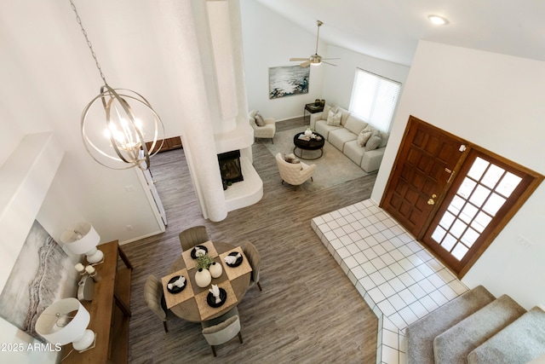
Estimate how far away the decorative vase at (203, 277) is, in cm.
359.0
